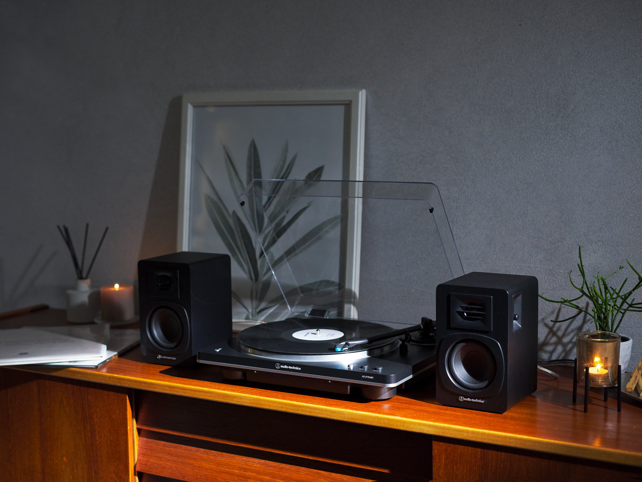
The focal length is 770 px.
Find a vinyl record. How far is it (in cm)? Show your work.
Position in the image: (308, 336)
Edges: (236, 340), (392, 328)
Span in the image = √((392 - 236)² + (340 - 328)²) = 156 px
True span ≈ 27.2 cm
Depth = focal length × true span / span in the image = 770 × 27.2 / 156 = 134.3 cm
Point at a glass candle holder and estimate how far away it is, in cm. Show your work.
Position in the image: (598, 357)
Edges: (597, 331), (600, 386)
Span in the image = √((600 - 597)² + (386 - 331)²) = 55 px
True span ≈ 9.0 cm
Depth = focal length × true span / span in the image = 770 × 9.0 / 55 = 126.0 cm
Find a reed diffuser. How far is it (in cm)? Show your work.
Position in the image: (83, 289)
Edges: (83, 322), (86, 223)
Span in the image = √((86 - 83)² + (322 - 223)²) = 99 px
True span ≈ 22.3 cm
Depth = focal length × true span / span in the image = 770 × 22.3 / 99 = 173.4 cm
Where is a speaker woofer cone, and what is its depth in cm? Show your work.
Position in the image: (471, 365)
Edges: (456, 343), (486, 387)
Span in the image = √((486 - 456)² + (387 - 343)²) = 53 px
True span ≈ 8.1 cm
Depth = focal length × true span / span in the image = 770 × 8.1 / 53 = 117.7 cm
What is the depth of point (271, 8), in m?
1.622
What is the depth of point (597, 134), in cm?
138.8
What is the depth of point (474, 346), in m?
1.155
